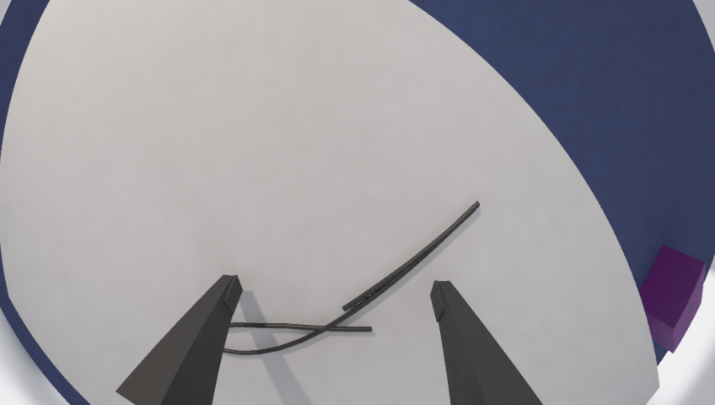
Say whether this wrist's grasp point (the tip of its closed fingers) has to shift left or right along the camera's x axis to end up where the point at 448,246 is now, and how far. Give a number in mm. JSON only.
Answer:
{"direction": "right", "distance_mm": 60}

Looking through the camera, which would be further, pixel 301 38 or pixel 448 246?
pixel 448 246

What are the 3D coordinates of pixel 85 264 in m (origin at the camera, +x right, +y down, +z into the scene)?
(-0.224, 0.051, 0.129)

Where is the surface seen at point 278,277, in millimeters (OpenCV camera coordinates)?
(-42, 40, 132)

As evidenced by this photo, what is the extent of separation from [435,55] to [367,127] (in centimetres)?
5.2

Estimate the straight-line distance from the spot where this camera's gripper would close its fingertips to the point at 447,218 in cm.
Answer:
6.8

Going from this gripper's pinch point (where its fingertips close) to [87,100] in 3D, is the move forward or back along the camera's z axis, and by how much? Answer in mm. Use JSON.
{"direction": "back", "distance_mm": 20}

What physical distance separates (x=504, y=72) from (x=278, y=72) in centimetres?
83.9

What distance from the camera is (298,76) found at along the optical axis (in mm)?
114

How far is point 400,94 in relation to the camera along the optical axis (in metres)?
0.117

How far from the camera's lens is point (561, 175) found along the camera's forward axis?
126 millimetres

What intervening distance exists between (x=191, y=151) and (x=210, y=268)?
6.6 centimetres

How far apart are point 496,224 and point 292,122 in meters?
0.118

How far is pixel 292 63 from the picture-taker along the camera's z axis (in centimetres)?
11.3

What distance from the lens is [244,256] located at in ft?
0.423

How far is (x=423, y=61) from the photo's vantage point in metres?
0.114

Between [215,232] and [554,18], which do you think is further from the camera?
[554,18]

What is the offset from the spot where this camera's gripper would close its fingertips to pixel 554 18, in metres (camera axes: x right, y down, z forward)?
(0.774, -0.757, 0.507)

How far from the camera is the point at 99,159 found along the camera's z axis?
4.55 inches

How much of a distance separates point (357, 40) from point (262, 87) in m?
0.052

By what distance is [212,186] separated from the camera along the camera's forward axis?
0.400 feet

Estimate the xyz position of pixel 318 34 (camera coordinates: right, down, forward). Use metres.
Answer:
(-0.019, -0.083, 0.110)

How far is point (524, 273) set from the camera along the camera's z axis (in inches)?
5.37

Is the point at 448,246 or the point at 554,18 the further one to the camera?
the point at 554,18

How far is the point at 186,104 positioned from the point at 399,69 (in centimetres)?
11.2
